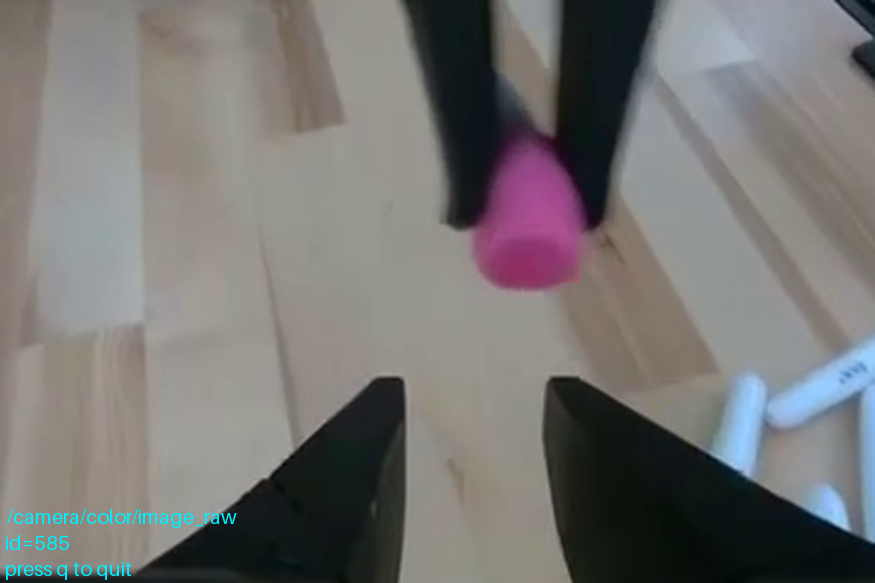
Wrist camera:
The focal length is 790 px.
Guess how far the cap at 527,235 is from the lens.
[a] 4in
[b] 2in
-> [a] 4in
